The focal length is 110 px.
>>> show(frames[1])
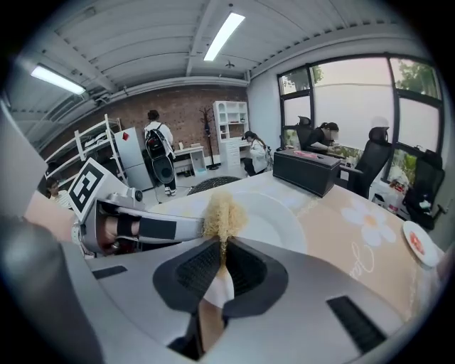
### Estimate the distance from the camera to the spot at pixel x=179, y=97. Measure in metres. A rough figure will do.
2.3 m

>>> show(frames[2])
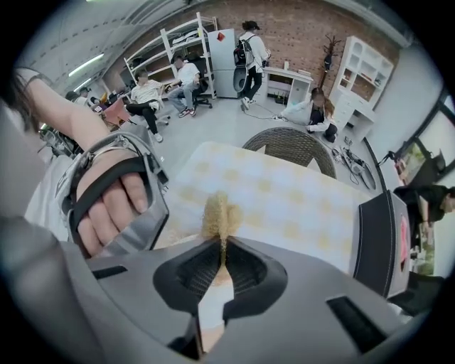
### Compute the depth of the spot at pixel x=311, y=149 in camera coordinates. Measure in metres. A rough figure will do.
0.5 m

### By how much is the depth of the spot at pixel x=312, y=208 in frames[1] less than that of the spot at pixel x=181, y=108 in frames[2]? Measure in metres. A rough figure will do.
1.6 m

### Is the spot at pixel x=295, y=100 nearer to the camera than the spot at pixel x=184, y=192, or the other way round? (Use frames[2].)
the spot at pixel x=184, y=192

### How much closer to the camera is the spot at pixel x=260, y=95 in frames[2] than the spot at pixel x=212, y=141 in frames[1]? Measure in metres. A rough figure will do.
1.2 m

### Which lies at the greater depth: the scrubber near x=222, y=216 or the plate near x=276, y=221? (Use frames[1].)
the plate

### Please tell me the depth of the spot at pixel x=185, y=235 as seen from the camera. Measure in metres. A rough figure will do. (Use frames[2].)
0.2 m

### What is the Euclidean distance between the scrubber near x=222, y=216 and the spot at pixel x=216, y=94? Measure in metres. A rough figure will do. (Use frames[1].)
3.7 m

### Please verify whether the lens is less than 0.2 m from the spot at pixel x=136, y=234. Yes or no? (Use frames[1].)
yes

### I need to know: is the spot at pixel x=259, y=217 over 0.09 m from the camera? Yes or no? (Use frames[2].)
yes

